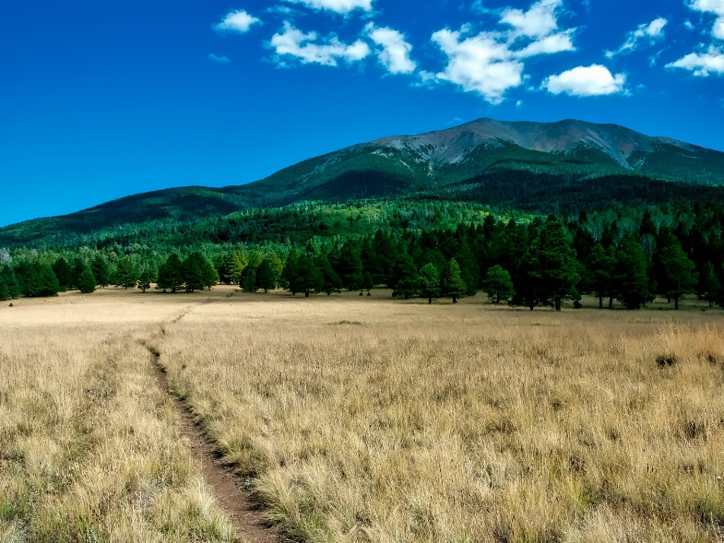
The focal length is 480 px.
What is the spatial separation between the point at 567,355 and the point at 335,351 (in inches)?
317

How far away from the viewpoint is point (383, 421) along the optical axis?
8.21 meters

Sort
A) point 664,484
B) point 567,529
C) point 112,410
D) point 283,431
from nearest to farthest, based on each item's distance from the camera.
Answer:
1. point 567,529
2. point 664,484
3. point 283,431
4. point 112,410

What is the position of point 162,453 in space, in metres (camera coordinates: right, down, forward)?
(-2.96, 2.72, 7.32)

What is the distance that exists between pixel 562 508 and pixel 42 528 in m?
5.25

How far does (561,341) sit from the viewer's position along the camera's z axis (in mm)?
16998

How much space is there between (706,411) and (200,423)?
29.8 ft

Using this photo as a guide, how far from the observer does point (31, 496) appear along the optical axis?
19.2 feet

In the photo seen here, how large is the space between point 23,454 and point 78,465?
63.0 inches

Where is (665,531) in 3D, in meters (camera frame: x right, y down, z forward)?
(2.66, 2.28, 4.01)

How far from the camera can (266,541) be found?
5.01 metres

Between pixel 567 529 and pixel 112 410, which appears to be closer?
pixel 567 529

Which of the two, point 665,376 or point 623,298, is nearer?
point 665,376

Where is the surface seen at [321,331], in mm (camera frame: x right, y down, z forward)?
(-2282, 3465, 27456)

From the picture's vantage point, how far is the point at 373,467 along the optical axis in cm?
597

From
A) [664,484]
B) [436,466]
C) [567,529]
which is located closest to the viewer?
[567,529]

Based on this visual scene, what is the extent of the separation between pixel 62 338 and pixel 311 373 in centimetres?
1808

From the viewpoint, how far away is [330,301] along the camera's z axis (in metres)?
78.1

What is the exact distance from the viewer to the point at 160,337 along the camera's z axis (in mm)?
27097

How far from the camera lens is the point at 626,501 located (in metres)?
4.74

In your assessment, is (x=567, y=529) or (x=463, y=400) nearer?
(x=567, y=529)

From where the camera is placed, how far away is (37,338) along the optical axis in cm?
2510

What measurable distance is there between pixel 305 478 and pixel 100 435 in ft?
14.0
